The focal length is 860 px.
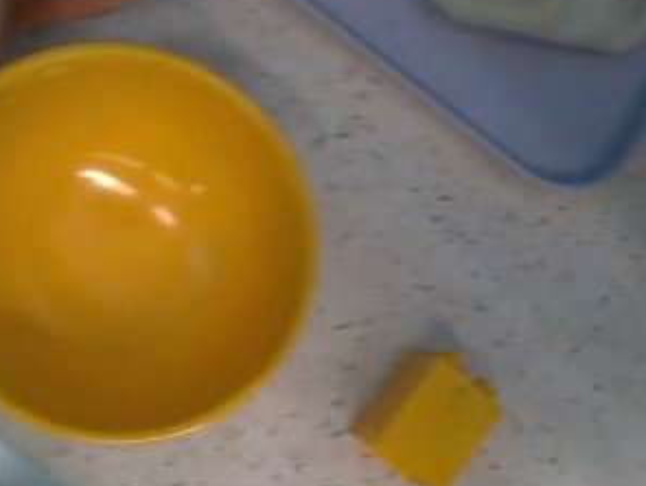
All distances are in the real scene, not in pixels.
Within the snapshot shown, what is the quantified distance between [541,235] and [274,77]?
0.389 ft

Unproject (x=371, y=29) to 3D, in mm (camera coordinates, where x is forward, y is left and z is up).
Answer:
(324, -18, 77)

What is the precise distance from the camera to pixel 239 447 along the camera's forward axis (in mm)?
299

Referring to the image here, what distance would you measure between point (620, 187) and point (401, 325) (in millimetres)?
109

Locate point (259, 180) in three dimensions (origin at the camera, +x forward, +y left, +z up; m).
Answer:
(0.264, 0.019, 0.018)

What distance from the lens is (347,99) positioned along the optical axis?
322 millimetres

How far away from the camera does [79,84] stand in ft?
0.824

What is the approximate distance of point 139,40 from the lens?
30.6cm

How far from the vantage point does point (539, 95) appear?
33.7cm

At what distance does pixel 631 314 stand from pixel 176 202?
0.615ft

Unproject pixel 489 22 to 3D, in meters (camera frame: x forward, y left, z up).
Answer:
(0.320, -0.061, 0.079)

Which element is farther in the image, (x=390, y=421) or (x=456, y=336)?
(x=456, y=336)

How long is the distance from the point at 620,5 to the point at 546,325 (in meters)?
0.124

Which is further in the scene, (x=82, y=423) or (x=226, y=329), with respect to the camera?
(x=226, y=329)

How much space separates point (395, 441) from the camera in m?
0.282

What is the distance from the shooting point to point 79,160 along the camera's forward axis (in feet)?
0.901

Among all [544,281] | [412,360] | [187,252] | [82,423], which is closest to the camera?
[82,423]

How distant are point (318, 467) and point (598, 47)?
0.193 m

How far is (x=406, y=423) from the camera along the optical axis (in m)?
0.283

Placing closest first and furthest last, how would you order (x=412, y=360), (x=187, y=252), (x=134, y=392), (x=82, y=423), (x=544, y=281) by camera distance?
(x=82, y=423), (x=134, y=392), (x=187, y=252), (x=412, y=360), (x=544, y=281)

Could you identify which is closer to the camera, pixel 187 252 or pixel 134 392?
pixel 134 392

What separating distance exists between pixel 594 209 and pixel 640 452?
0.101 metres

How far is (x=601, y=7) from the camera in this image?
1.058 feet
